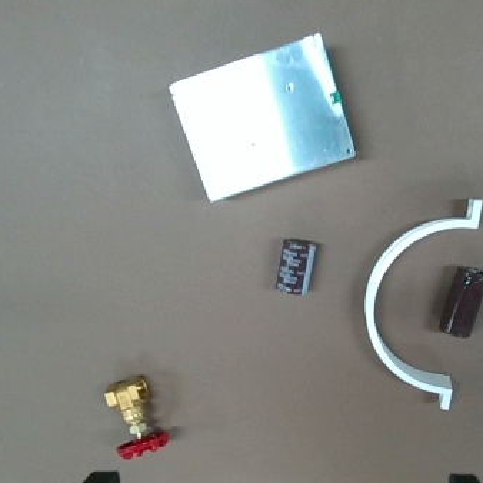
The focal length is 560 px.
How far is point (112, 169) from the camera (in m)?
0.50
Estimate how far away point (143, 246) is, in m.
0.52
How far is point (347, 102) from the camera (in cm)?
48.1
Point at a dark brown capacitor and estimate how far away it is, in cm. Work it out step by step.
Position in the image: (462, 300)
Opposite edges: (452, 334), (474, 268)
Apparent size = sqrt((474 - 452)^2 + (334 - 268)^2) = 70 px
Real size ≈ 6.3 cm
Distance from the camera = focal length * real size / apparent size = 560 * 6.3 / 70 = 50.4 cm
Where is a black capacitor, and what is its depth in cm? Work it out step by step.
Position in the image: (296, 265)
Opposite edges: (292, 293), (300, 241)
Apparent size = sqrt((300 - 292)^2 + (293 - 241)^2) = 53 px
Real size ≈ 4.7 cm
Distance from the camera = focal length * real size / apparent size = 560 * 4.7 / 53 = 49.7 cm
